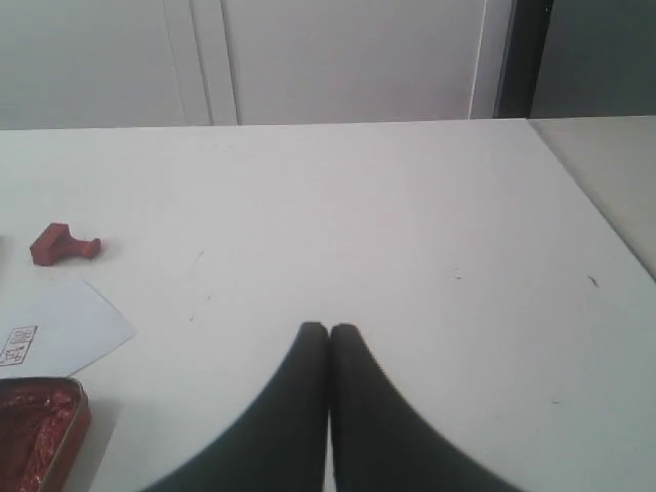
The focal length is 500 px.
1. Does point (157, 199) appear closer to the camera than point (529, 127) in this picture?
Yes.
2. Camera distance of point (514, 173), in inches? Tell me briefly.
Maybe 23.6in.
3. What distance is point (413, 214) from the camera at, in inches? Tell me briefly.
21.1in or so.
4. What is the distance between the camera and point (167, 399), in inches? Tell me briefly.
Depth: 14.2in.
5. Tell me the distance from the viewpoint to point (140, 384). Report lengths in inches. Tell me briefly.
Roughly 14.6in.
